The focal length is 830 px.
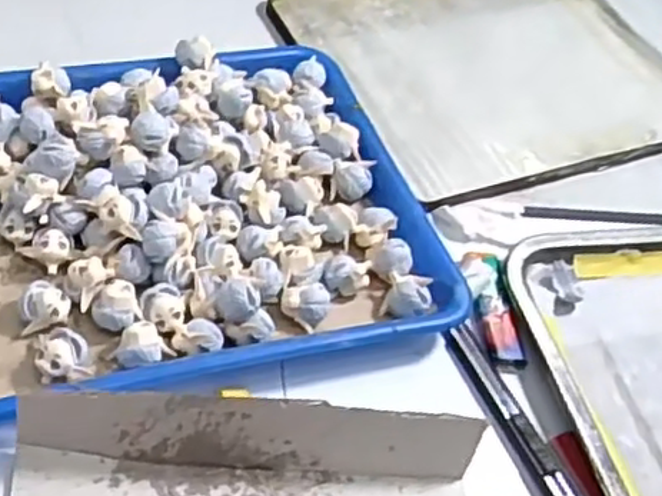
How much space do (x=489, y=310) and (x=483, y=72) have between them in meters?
0.217

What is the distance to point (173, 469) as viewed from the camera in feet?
1.381

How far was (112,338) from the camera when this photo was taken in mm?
450

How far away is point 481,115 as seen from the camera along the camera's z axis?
24.84 inches

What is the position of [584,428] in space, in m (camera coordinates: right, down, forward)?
(0.129, 0.094, 0.480)

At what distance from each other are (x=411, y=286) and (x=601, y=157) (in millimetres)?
197

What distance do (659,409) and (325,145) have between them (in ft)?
0.800

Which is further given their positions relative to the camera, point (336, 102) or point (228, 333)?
point (336, 102)

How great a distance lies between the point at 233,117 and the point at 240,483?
0.232 m

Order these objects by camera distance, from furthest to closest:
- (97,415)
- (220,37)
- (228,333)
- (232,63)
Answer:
(220,37) → (232,63) → (228,333) → (97,415)

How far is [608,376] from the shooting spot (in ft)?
1.707

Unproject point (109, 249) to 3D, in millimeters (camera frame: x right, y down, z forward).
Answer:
(-128, 1, 466)

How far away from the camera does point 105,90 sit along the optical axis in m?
0.504

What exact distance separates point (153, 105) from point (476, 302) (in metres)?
0.228

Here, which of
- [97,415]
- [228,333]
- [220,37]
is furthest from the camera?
[220,37]

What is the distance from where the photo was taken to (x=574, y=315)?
0.539 m

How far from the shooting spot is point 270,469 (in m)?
0.433

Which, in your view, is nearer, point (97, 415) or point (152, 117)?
point (97, 415)

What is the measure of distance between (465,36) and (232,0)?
0.608 feet

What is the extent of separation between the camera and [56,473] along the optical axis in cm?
40.2

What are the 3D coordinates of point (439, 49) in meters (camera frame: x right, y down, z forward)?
(0.081, -0.155, 0.665)

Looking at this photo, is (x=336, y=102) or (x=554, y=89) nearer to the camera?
(x=336, y=102)

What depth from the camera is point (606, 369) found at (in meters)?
0.523
